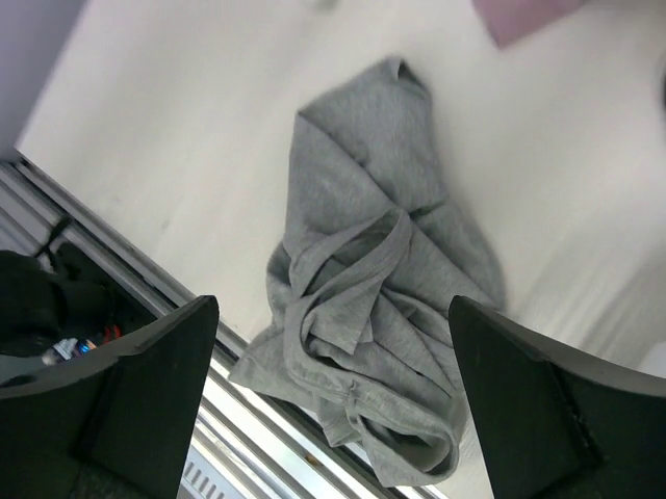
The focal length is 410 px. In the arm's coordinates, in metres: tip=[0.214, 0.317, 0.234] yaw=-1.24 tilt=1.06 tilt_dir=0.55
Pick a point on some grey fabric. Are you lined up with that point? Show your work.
Grey fabric: at (370, 262)
Spot straight below the gripper: (418, 311)
Error right in the picture ≈ -0.027 m
Error up in the picture ≈ 0.036 m
Picture right, in the arm's axes = (cos(yaw), sin(yaw)) = (cos(-1.24), sin(-1.24)) = (0.325, -0.946)
Picture up, in the arm's axes = (-sin(yaw), cos(yaw)) = (0.946, 0.325)
Move = error right · picture right + error up · picture up = -0.027 · (0.325, -0.946) + 0.036 · (0.946, 0.325) = (0.025, 0.037) m
Target = tip + move = (0.214, 0.317) + (0.025, 0.037) = (0.239, 0.354) m
Distance to move = √(0.025² + 0.037²) = 0.045 m
Lined up (within 0.02 m)? 0.045 ≥ 0.02, so no
